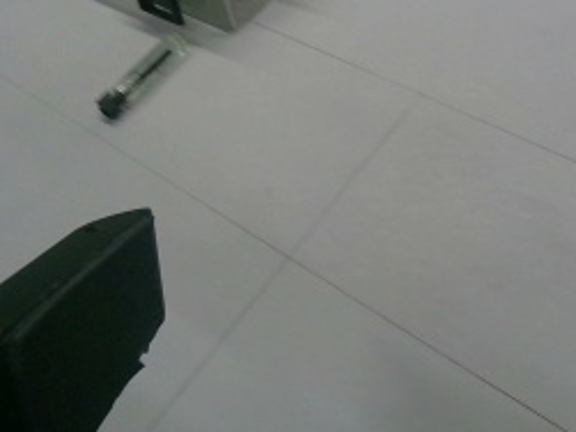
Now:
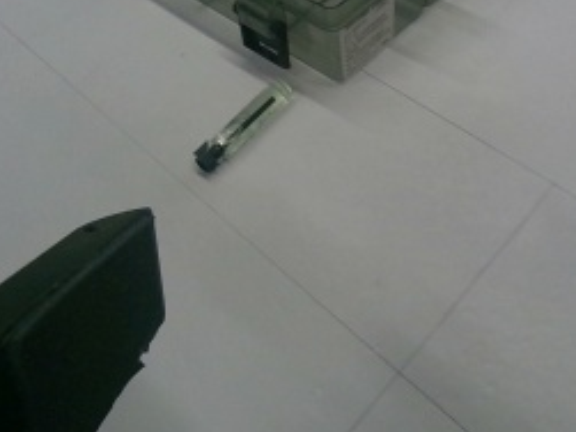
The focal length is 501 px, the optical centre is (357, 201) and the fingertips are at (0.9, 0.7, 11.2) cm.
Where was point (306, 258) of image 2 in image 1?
[205, 178]
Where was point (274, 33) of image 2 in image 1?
out of view
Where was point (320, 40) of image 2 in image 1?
out of view
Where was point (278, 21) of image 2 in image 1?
out of view
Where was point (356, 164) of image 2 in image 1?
[248, 98]
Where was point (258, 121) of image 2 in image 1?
[157, 71]
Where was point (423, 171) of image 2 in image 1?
[307, 97]
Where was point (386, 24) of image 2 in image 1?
out of view
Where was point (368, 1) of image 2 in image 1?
out of view
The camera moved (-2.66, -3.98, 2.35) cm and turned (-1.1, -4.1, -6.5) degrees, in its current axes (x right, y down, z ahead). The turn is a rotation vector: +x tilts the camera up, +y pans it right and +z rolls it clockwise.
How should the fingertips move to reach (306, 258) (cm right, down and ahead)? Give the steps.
Same point in image 1: (205, 178)
Lens distortion: small
Without the rotation = (205, 178) rotated by (1.1, 4.1, 6.5) degrees = (247, 154)
Disparity in y = 154 − 258 = -104 px
Pixels from centre = 154 − 201 = -47 px
Depth = (focal length × move down − pixels from centre × move ahead) ÷ disparity = (501 × (-3.98) − (-47) × 2.35) ÷ (-104) = (-1993.98 − (-110.45)) ÷ (-104) = -1883.53 ÷ (-104) = 18.1 cm
Right of the camera = (x − centre x) × depth ÷ focal length = (306 − 357) × 18.1 ÷ 501 = -1.8 cm
Down from the camera = (y − centre y) × depth ÷ focal length = (258 − 201) × 18.1 ÷ 501 = 2.1 cm
From the fingertips = (right, down, depth) − fingertips = (-1.8, 2.1, 18.1) − (0.9, 0.7, 11.2) = (-2.7, 1.4, 6.9) cm
Would closing now pinch that exact spot? no
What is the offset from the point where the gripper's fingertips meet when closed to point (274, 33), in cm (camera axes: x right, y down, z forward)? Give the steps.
Same point in image 1: out of view, so can't triangulate
Depth ≈ 20.8 cm
Right of the camera = (x − centre x) × depth ÷ focal length = (274 − 357) × 20.8 ÷ 501 = -3.4 cm
Down from the camera = (y − centre y) × depth ÷ focal length = (33 − 201) × 20.8 ÷ 501 = -7.0 cm
From the fingertips = (right, down, depth) − fingertips = (-3.4, -7.0, 20.8) − (0.9, 0.7, 11.2) = (-4.3, -7.7, 9.6) cm
Would closing now pinch that exact spot? no
